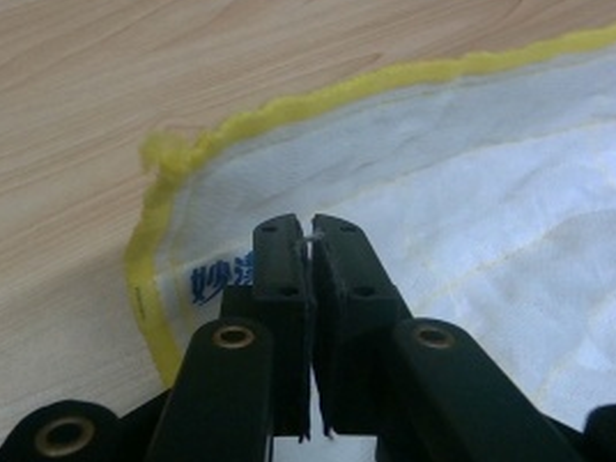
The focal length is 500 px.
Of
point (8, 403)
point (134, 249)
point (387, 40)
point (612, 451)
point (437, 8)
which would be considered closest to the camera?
point (612, 451)

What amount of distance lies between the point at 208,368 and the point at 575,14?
0.286 metres

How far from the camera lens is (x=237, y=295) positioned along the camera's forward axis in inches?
3.31

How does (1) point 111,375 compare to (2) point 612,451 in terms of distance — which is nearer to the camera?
(2) point 612,451

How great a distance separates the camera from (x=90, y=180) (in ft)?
0.561

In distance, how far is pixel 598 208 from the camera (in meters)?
0.197

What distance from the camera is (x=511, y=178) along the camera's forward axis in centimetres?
19.6

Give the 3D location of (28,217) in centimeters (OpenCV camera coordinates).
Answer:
(-9.4, -0.5, 15.9)

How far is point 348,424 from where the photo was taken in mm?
82

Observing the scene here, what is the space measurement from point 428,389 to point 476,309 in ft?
0.362

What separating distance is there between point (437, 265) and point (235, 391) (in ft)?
0.406

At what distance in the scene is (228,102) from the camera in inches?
7.94

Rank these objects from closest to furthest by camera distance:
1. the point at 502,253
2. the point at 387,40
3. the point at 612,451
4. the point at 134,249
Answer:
the point at 612,451 → the point at 134,249 → the point at 502,253 → the point at 387,40

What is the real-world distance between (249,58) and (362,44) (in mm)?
54

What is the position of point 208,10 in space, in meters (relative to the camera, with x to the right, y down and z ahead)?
(-0.047, -0.104, 0.232)

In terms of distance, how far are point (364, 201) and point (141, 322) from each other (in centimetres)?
8.7

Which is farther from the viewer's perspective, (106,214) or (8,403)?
(106,214)

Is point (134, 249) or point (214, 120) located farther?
point (214, 120)

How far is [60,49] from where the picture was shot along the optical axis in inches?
8.04

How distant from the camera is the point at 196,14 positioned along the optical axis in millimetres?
230

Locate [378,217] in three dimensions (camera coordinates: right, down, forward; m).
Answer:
(0.024, -0.005, 0.177)

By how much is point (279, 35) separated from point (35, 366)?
17.2 centimetres

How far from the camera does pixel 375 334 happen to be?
8.0cm
